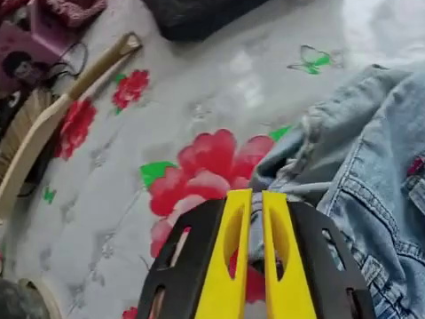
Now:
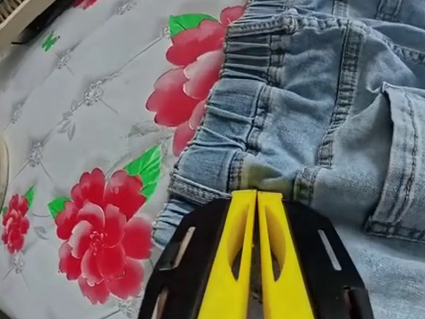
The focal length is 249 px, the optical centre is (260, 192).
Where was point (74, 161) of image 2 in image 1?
[112, 303]
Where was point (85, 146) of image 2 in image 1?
[117, 291]
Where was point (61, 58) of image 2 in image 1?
[66, 212]
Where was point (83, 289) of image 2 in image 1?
out of view
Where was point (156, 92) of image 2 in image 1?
[154, 243]
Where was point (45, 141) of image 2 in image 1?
[83, 288]
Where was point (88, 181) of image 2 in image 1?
[129, 317]
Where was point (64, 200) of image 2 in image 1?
out of view
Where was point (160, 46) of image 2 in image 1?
[142, 200]
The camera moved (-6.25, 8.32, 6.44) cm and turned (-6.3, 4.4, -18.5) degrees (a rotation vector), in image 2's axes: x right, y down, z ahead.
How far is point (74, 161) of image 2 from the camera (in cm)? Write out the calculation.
Same point in image 1: (112, 303)
Lens distortion: too large to triangulate
Estimated depth ≈ 23.4 cm
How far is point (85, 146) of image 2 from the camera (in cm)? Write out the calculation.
Same point in image 1: (117, 291)
Lens distortion: too large to triangulate
Estimated depth ≈ 23.4 cm
